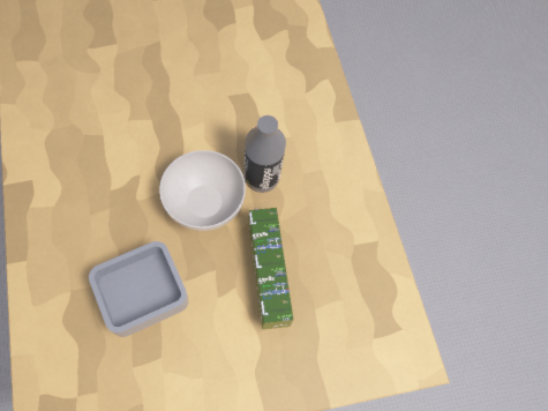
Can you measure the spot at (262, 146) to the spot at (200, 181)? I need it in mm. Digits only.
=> 161
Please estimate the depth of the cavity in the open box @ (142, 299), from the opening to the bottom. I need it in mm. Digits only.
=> 32
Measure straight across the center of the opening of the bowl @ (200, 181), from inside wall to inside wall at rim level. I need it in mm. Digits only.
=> 131
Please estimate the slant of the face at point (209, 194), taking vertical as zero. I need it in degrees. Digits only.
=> 90
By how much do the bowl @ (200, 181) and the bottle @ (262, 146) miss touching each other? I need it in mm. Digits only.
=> 10
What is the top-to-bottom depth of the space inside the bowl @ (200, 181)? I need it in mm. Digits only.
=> 51
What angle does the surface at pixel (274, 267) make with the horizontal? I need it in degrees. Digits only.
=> 0
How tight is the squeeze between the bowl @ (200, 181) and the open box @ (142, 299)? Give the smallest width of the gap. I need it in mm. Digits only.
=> 39
